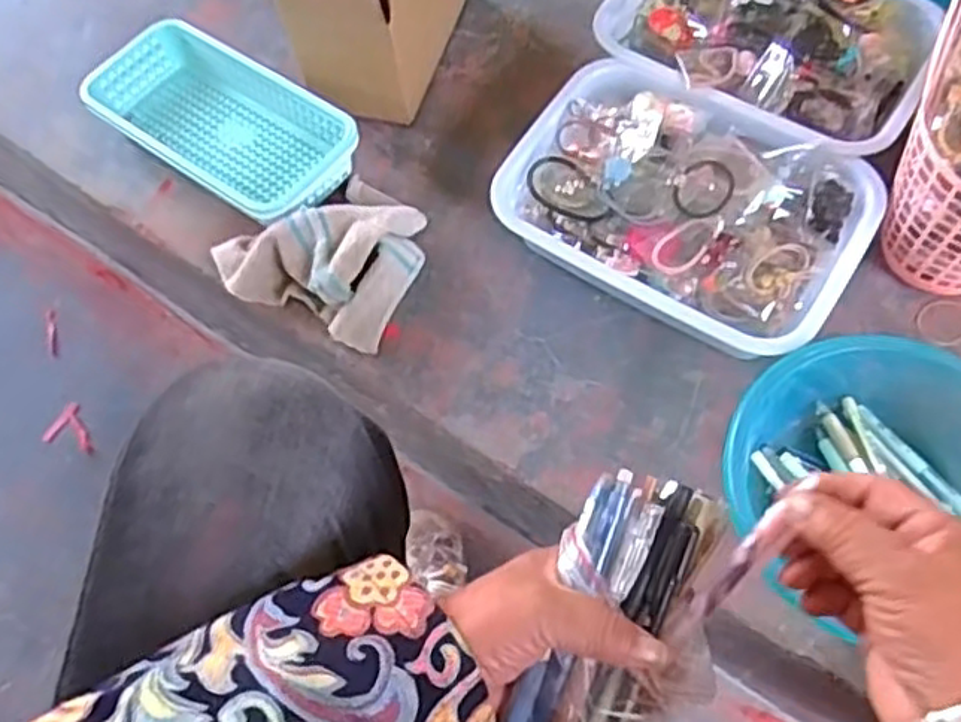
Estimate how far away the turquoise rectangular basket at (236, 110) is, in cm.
82.3
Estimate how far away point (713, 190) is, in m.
0.700
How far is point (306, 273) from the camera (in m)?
0.728
